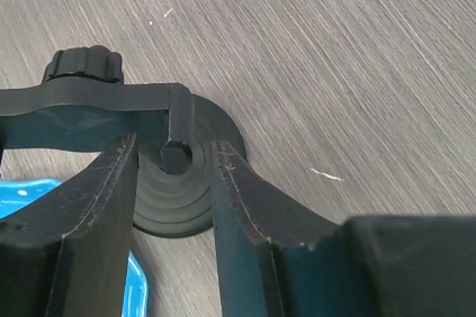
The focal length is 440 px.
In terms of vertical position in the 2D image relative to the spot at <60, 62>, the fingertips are further down.
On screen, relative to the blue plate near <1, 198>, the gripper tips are higher.
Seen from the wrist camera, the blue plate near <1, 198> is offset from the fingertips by 5.4 in left.
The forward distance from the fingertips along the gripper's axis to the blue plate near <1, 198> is 3.0 in.
